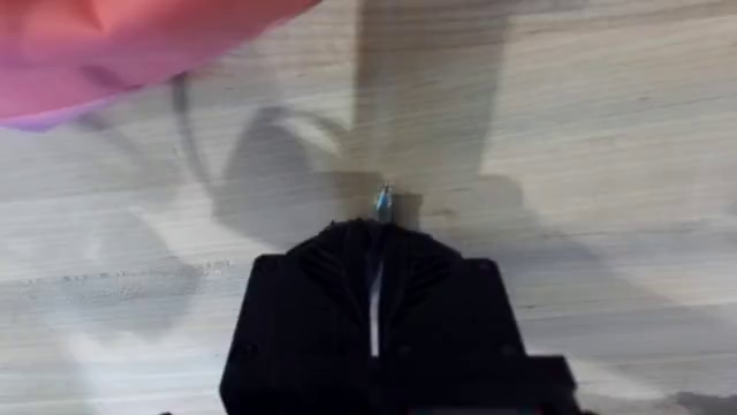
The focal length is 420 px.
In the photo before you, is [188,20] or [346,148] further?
[346,148]

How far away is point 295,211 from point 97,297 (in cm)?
12.6

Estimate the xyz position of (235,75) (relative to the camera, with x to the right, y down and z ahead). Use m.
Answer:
(-0.057, -0.052, 0.173)

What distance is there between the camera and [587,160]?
187 mm

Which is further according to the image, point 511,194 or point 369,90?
point 511,194

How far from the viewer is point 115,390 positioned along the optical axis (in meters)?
0.26

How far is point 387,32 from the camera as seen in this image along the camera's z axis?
0.540 feet

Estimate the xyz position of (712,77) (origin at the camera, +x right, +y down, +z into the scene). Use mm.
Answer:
(136, -50, 169)

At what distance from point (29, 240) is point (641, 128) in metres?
0.29

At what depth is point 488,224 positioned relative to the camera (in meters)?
0.20

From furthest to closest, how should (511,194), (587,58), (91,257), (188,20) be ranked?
1. (91,257)
2. (511,194)
3. (587,58)
4. (188,20)

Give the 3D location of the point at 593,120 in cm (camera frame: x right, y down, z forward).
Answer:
(9.3, -3.4, 17.8)

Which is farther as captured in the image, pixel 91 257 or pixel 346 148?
pixel 91 257

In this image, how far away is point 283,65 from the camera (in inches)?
6.73

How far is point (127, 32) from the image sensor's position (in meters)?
0.09

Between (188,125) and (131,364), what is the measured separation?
0.16m

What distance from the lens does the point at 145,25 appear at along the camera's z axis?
0.09 metres

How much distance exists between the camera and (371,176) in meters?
0.19

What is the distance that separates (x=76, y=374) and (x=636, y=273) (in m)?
0.33

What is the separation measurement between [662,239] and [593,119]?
0.248 ft

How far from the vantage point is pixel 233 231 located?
208 mm

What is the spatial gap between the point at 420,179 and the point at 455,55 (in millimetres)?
55

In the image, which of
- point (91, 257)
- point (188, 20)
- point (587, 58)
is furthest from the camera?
point (91, 257)
